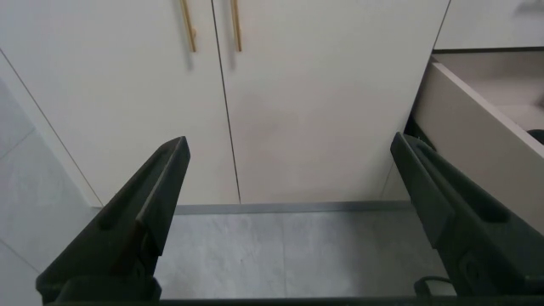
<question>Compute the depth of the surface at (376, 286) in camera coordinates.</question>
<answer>About 28.5 inches.</answer>
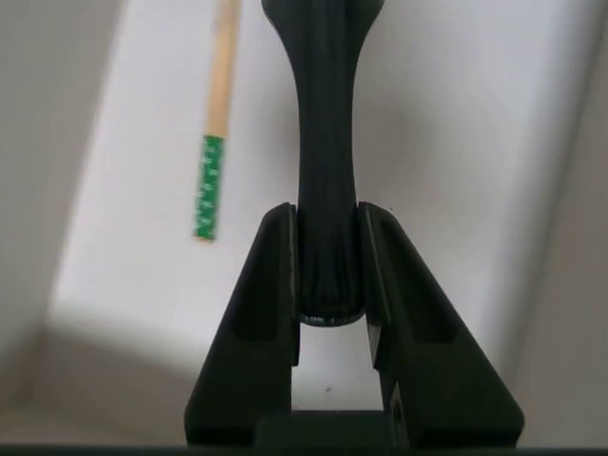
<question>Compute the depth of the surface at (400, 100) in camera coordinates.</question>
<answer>About 11.3 inches.</answer>
